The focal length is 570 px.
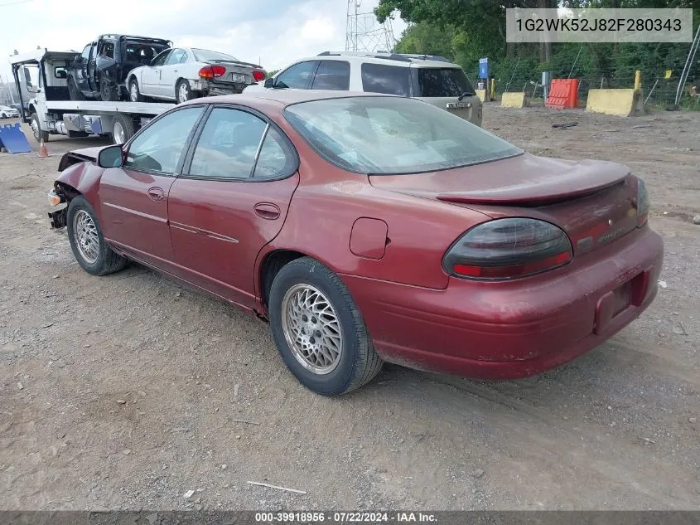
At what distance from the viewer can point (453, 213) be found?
2451 millimetres

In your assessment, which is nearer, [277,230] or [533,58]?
[277,230]

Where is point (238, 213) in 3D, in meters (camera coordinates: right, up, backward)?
(-0.65, 0.29, -3.32)

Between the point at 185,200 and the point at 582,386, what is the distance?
266 centimetres

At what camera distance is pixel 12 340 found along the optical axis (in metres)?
3.94

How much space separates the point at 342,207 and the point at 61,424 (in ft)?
6.10

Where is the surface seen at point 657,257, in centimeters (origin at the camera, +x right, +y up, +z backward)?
(165, 3, -305)

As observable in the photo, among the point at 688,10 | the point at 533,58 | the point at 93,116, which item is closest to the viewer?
the point at 93,116

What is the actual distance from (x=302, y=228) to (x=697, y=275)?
362 cm

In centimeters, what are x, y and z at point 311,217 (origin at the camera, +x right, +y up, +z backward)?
(-20, 23, -293)

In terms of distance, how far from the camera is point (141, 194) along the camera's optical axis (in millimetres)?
4129

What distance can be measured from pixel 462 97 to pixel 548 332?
314 inches

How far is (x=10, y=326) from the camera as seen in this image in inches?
164

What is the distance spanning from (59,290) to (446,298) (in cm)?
377

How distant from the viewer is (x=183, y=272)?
3.94 meters

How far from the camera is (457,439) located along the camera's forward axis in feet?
9.18

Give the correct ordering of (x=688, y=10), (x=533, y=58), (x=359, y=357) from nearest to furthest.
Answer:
(x=359, y=357), (x=688, y=10), (x=533, y=58)

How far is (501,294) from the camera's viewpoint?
237 cm

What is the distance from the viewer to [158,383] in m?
3.37

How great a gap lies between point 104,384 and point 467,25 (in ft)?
117

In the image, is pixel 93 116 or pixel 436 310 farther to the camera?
pixel 93 116

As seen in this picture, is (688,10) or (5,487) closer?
(5,487)

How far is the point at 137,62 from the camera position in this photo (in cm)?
1420
